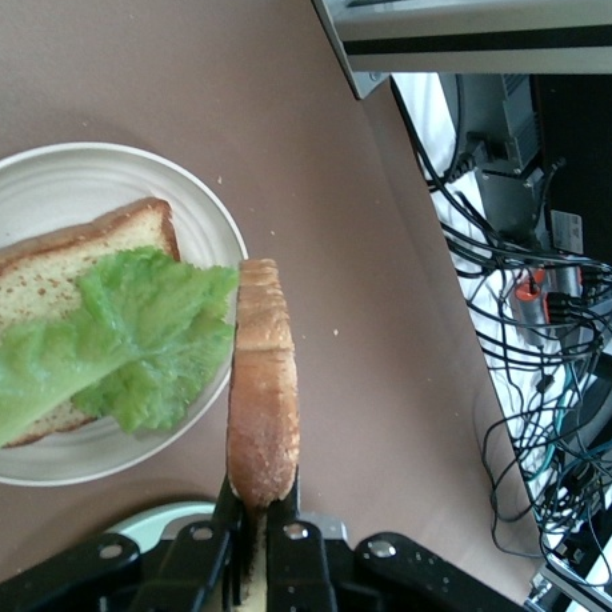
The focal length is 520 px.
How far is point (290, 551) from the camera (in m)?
0.108
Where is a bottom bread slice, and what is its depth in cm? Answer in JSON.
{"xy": [24, 299], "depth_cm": 25.4}
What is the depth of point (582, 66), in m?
0.244
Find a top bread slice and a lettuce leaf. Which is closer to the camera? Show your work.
Top bread slice: pixel (260, 387), depth ≈ 14.2 cm
Lettuce leaf: pixel (118, 352), depth ≈ 26.6 cm
Compare the depths: 14.2 < 26.6
Closer: top bread slice
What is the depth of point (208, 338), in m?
0.319
